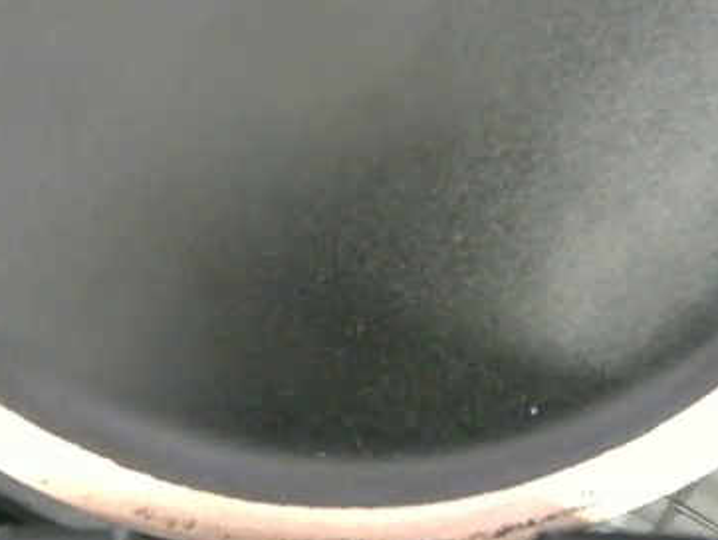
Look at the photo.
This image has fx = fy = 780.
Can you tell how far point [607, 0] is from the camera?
approximately 2.5 in
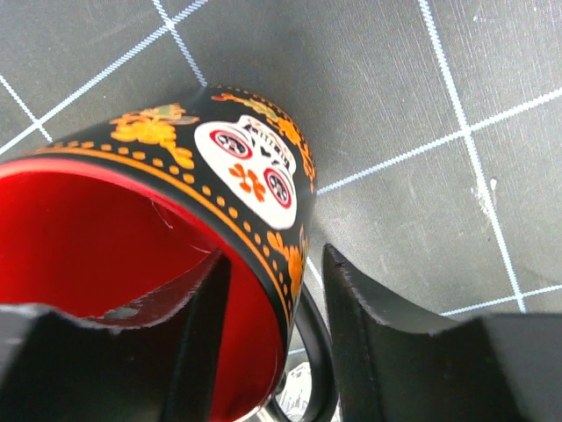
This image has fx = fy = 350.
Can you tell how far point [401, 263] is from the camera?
approximately 8.0 in
